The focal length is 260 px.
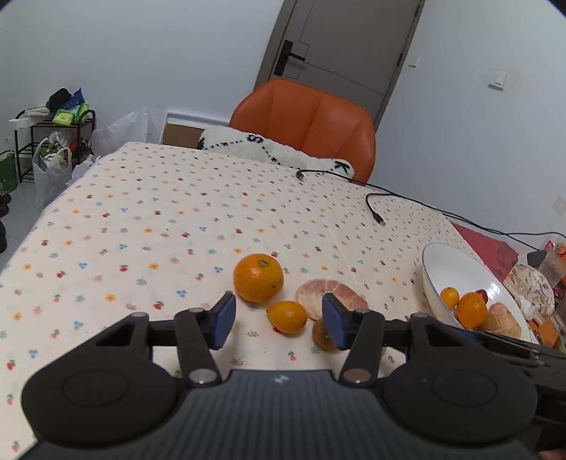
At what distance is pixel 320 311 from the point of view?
0.200m

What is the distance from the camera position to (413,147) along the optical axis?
51.89 inches

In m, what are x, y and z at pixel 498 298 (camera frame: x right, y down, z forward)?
(0.323, 0.092, 0.285)

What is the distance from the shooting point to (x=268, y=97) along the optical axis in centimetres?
77.7

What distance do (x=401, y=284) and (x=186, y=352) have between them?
273 millimetres

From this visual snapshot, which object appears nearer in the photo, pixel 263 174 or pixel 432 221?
pixel 263 174

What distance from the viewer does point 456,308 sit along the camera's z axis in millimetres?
246

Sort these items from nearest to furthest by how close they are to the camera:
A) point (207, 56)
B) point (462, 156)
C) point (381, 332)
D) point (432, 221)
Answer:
point (381, 332) → point (432, 221) → point (462, 156) → point (207, 56)

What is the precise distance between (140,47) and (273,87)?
42.49 inches

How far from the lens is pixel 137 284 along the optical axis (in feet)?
0.582

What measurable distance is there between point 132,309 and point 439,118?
4.970 feet

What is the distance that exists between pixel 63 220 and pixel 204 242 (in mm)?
152

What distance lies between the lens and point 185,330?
3.36 inches

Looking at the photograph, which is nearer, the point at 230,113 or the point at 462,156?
the point at 462,156

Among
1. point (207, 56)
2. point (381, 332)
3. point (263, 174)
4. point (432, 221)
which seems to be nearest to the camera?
point (381, 332)

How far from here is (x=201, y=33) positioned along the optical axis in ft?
3.742

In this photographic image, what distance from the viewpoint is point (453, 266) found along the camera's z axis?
1.047 ft

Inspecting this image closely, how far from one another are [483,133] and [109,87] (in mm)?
2070

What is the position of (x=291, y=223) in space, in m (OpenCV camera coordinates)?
(0.012, -0.016, 0.321)

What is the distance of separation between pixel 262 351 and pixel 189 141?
4.975 feet

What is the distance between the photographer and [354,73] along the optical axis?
142.0cm

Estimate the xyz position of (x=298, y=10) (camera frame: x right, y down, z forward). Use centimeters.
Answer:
(10.3, -133.6, 112.6)
